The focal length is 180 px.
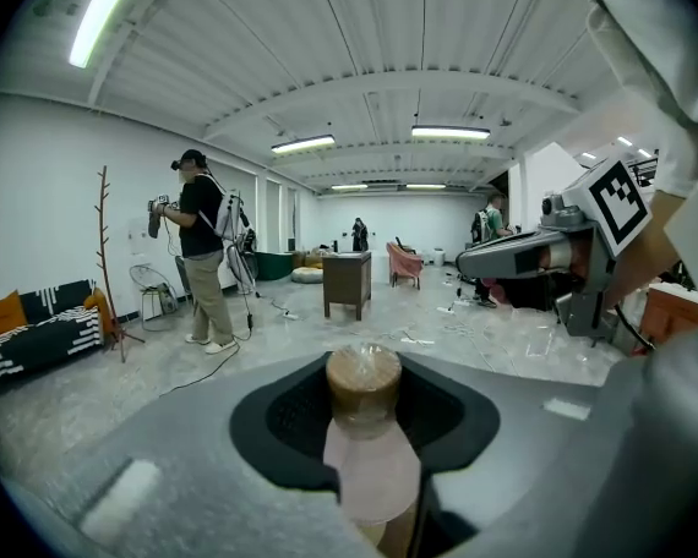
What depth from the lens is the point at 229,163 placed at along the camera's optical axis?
2.98 metres

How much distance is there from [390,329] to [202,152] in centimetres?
409.7

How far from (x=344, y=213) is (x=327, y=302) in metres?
4.13

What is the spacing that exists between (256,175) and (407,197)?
13.944ft

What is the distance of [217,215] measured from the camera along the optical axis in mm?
1184

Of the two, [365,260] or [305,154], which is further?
[305,154]

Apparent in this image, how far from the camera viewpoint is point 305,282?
3814 millimetres

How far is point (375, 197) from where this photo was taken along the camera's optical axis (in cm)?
534.0

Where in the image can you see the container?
(372, 461)

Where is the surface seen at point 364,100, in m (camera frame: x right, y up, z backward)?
(0.179, 2.378, -1.843)

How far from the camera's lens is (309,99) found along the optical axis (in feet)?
5.27

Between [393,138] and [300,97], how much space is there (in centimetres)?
199.4

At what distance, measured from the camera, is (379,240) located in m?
5.69

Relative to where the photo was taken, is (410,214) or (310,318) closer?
(310,318)

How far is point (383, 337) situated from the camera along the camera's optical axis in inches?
71.07

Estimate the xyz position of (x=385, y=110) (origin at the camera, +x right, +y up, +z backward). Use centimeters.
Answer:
(50.1, 243.2, -204.0)

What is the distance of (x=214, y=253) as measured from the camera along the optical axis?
4.150ft

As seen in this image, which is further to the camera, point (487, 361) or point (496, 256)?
point (487, 361)
